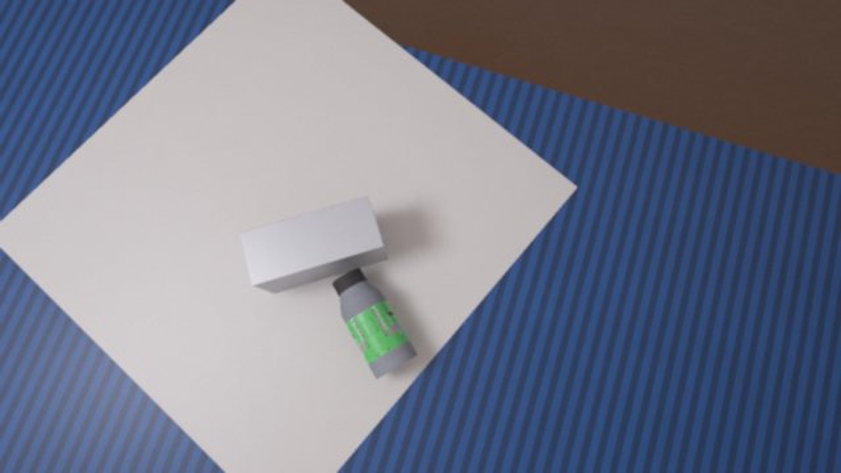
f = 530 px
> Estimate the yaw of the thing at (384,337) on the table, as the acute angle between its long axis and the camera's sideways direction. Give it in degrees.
60
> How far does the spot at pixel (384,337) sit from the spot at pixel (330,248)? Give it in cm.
9.0
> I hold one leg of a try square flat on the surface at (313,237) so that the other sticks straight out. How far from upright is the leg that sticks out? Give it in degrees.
0
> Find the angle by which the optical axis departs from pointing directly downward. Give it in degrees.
12
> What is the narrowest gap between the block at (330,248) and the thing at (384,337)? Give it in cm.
0.4
